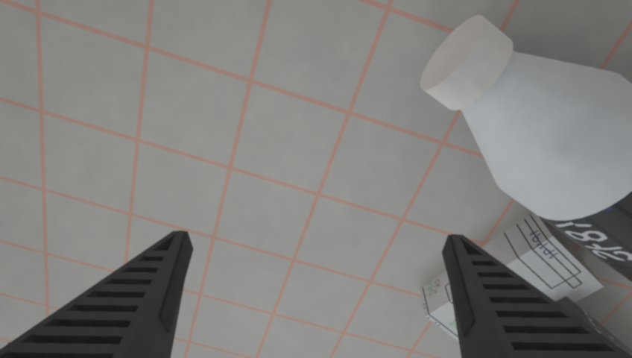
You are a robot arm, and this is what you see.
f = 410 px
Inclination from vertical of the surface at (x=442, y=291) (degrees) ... 0
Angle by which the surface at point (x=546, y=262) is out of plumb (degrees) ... 90
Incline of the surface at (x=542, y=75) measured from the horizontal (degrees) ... 52
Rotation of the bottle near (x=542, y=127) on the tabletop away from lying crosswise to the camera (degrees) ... 34
